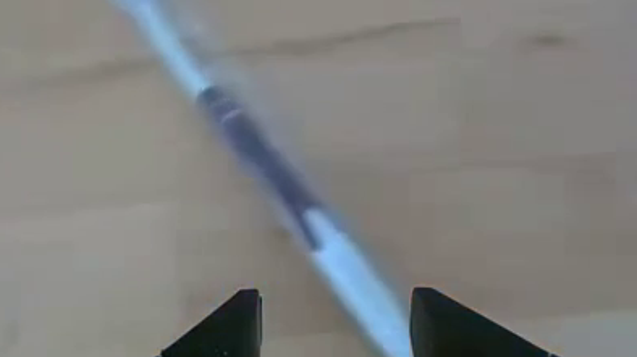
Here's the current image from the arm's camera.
Measured only along the gripper's pointing direction, how far away from the fingertips is the lone toothbrush located at (246, 162)? Answer in m. Answer: I'd say 0.065 meters.
How far left/right must the TCP travel to sit in line with the lone toothbrush located at (246, 162)? Answer in m. Answer: Probably 0.022 meters to the left.
In the gripper's own frame, what's the up/down move from the current aim to the lone toothbrush located at (246, 162)? Answer in m. Answer: 0.014 meters up relative to the gripper axis.
